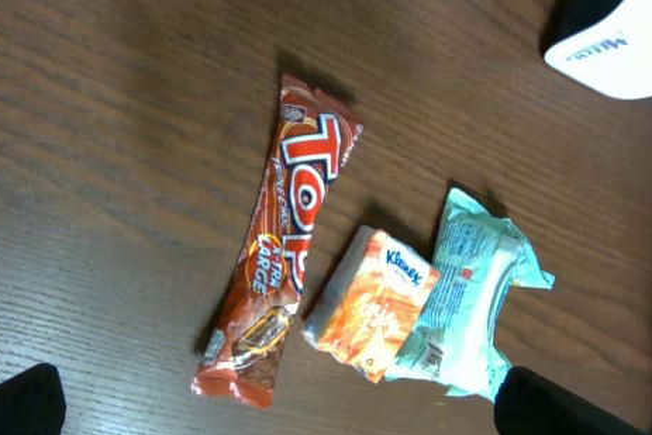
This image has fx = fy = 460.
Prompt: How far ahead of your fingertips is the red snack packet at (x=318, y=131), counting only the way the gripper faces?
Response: Approx. 15.5 cm.

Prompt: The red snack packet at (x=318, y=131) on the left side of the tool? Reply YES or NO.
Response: NO.

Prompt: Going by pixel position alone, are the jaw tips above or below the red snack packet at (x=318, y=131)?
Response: Below.

